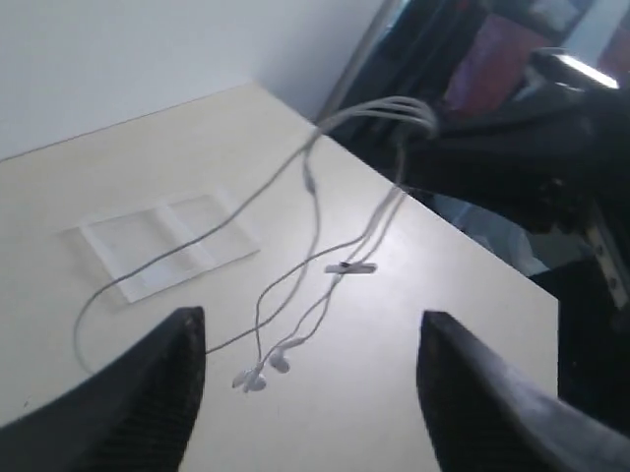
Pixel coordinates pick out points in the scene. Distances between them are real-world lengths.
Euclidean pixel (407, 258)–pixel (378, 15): 84.1 centimeters
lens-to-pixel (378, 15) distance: 132.6 centimeters
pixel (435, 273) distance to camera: 74.8 centimeters
